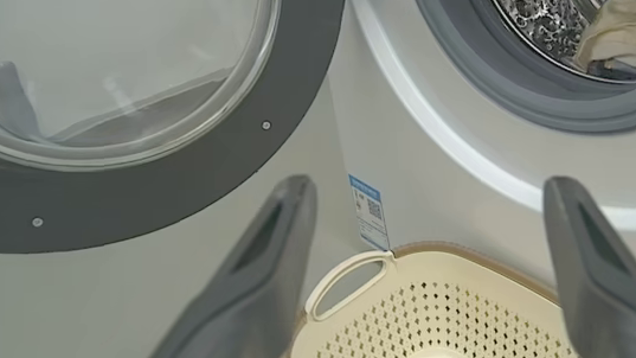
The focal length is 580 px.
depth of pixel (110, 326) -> about 79.5 cm
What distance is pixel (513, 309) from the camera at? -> about 54.3 cm
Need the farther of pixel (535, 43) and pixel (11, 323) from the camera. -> pixel (11, 323)
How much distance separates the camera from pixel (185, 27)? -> about 47.2 cm
